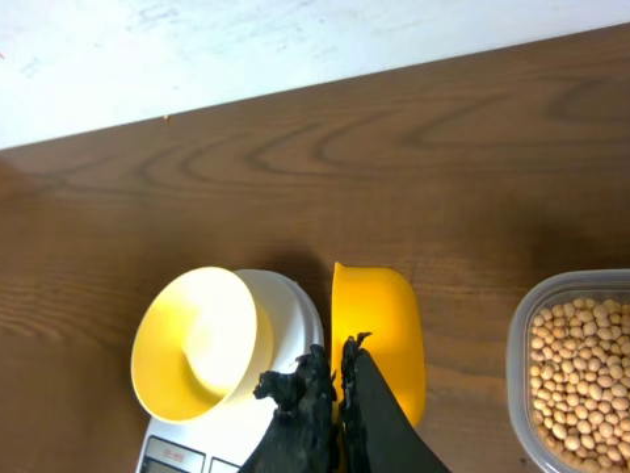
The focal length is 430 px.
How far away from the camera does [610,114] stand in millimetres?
351

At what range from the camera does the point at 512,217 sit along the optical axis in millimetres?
349

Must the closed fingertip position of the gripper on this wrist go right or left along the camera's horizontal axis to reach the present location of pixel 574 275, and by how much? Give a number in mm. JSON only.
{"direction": "right", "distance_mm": 148}

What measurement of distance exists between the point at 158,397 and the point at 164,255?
21.4 cm

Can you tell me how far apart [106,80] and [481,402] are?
0.624 meters

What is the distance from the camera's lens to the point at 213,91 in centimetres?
58.7

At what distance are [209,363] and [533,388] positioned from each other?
0.818ft

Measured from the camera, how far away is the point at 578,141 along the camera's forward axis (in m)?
0.354

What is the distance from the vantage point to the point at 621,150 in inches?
13.17

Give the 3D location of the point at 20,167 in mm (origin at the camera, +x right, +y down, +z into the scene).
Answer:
(-555, -130, 806)

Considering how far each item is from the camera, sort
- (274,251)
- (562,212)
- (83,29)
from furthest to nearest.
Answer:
(83,29) → (274,251) → (562,212)

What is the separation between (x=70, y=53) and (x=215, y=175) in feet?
0.893

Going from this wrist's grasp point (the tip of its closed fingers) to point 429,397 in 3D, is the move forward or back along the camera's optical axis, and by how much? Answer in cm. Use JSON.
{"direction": "forward", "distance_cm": 22.0}

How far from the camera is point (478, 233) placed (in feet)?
1.167

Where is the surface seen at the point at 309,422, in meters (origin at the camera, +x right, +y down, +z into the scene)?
(-0.001, 0.030, 0.069)

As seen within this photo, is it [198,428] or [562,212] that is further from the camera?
[198,428]

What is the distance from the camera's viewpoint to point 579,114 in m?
0.364

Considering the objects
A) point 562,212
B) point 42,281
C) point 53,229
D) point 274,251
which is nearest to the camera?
point 562,212

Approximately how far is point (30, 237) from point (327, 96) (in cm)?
51.5

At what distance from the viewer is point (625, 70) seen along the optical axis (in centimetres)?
36.5

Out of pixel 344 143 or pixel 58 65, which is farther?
pixel 58 65

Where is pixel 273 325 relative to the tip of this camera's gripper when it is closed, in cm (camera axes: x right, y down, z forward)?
(-3.6, 3.9, 25.9)

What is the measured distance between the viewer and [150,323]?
362 mm

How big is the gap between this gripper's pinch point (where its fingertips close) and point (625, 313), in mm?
232

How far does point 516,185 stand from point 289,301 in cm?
21.7

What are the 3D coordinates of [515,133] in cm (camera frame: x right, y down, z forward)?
(18.3, -9.4, 38.4)

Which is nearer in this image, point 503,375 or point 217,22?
point 503,375
